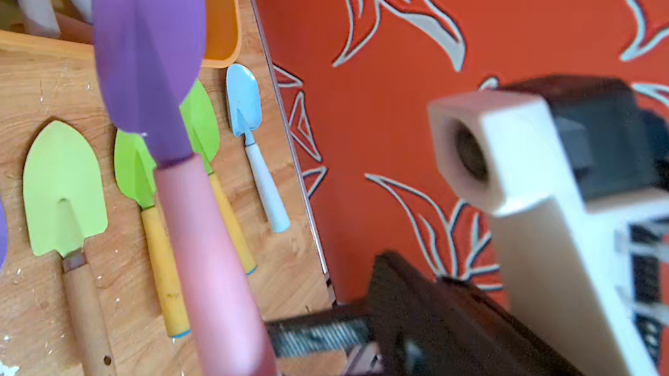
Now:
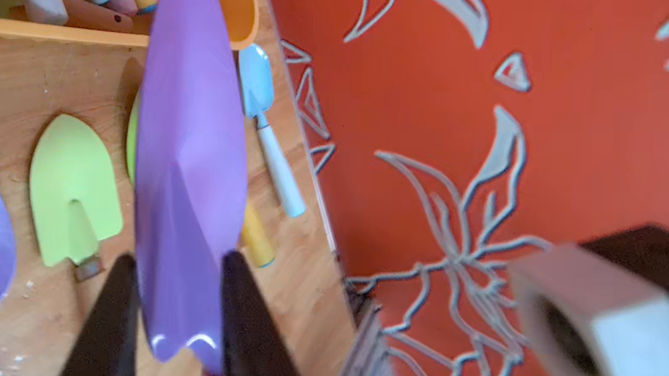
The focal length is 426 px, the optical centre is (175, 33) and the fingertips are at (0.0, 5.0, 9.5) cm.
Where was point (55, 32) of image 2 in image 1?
[50, 45]
